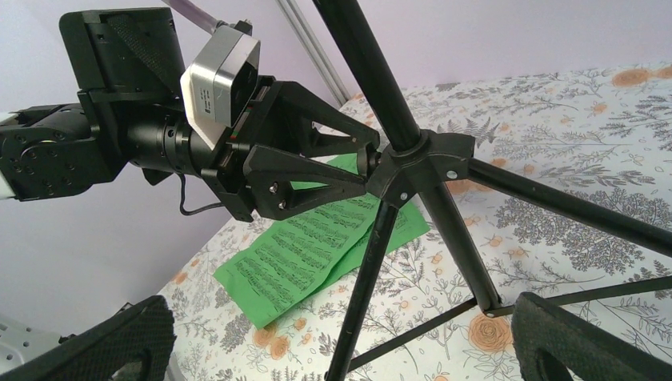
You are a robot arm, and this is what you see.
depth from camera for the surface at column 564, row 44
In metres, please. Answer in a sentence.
The surface at column 564, row 44 is at a depth of 0.514 meters.

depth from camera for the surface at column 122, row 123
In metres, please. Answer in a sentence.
The surface at column 122, row 123 is at a depth of 0.264 meters.

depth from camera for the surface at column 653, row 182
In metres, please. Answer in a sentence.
The surface at column 653, row 182 is at a depth of 0.339 meters.

